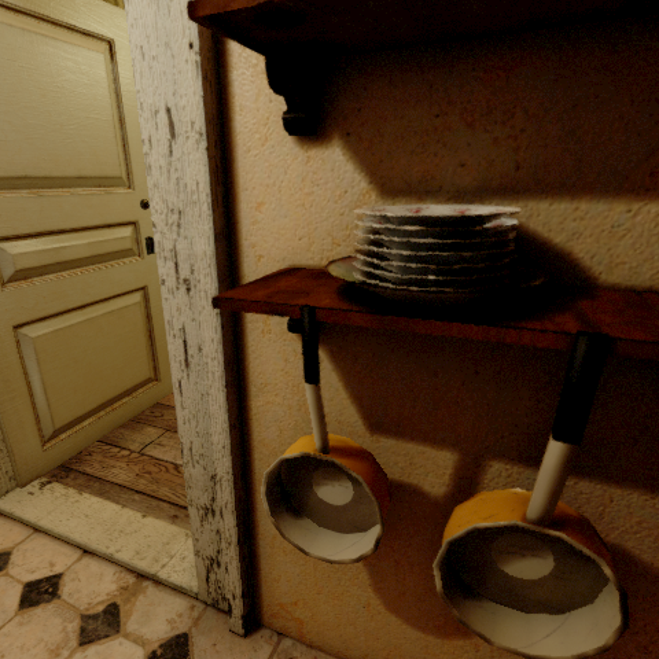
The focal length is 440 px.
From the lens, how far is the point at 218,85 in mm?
884

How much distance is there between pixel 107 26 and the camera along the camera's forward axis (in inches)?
81.8

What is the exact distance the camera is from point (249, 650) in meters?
1.27

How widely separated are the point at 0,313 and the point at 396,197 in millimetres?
1725

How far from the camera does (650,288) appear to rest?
2.46ft

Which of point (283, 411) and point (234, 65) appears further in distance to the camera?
point (283, 411)

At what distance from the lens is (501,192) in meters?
0.78

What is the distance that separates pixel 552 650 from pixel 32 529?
187cm

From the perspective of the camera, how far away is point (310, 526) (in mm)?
913

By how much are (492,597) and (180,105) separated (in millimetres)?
1120

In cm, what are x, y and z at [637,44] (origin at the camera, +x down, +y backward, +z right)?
(-39, -67, 42)

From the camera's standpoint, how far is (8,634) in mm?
1256

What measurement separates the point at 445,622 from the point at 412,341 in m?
0.74

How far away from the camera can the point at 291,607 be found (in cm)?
127

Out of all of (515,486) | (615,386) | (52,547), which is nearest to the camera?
(615,386)

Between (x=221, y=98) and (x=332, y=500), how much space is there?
846 mm

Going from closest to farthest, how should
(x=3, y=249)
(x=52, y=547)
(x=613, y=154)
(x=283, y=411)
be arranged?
1. (x=613, y=154)
2. (x=283, y=411)
3. (x=52, y=547)
4. (x=3, y=249)

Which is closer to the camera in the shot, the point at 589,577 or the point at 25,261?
the point at 589,577

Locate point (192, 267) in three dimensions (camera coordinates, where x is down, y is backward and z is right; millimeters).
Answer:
(-146, -1025, -328)

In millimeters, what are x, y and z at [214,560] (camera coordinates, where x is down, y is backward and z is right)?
(731, -1323, -365)

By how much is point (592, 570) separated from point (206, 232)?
37.0 inches

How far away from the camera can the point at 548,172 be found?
0.75m

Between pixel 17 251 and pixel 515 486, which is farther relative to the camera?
pixel 17 251
